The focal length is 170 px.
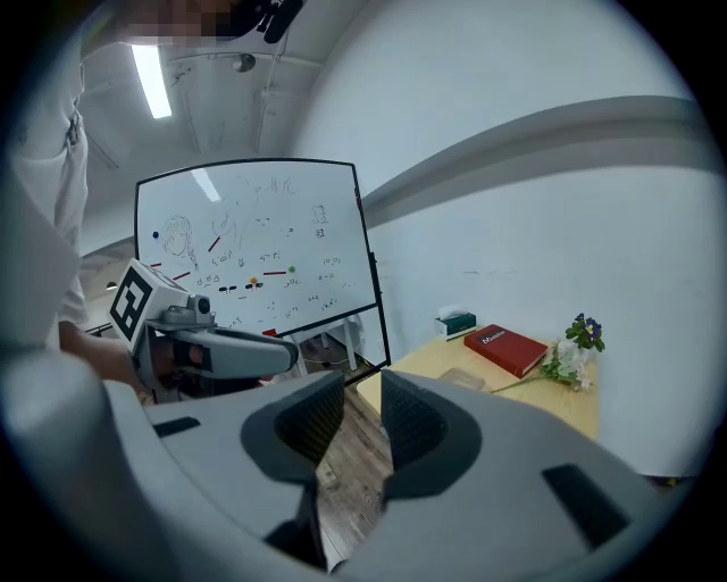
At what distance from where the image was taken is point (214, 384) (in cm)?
10.8

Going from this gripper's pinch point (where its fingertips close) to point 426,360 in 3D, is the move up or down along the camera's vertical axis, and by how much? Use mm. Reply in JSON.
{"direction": "down", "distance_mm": 197}

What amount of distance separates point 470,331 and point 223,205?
1.202 metres

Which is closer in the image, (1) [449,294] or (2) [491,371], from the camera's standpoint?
(2) [491,371]

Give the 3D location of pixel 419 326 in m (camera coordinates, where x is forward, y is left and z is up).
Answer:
(1.006, -0.349, -0.240)

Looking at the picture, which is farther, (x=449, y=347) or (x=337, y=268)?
(x=337, y=268)

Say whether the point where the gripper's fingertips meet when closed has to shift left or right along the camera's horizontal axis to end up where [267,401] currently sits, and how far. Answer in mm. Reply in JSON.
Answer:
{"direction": "left", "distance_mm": 30}

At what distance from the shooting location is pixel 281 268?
0.744m

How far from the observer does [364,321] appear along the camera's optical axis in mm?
1535

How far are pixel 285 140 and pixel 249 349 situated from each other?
2.987 meters

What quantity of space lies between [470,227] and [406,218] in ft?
1.221

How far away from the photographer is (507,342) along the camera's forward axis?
0.459 m

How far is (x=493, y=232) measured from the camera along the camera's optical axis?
21.93 inches

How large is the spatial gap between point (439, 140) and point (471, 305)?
0.696 meters

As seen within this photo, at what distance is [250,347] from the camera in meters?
0.122

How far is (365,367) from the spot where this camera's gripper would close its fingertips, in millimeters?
1726

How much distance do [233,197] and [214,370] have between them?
0.833m

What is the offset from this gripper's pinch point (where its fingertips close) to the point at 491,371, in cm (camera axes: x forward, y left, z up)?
(30.2, -38.9, -19.5)

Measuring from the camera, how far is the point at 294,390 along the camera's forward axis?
0.069 meters

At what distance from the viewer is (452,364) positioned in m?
0.491

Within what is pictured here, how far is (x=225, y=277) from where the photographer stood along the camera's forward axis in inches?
24.45

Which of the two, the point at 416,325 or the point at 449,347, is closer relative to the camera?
the point at 449,347

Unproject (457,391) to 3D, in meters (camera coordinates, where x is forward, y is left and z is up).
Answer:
(0.069, -0.046, -0.050)

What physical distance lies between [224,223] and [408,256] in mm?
945

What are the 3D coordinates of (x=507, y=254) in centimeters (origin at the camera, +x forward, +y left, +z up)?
(53.2, -55.0, 12.9)

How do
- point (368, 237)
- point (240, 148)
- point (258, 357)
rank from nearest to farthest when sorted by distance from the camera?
point (258, 357) → point (368, 237) → point (240, 148)

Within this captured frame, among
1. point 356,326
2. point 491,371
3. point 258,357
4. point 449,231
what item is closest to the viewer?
point 258,357
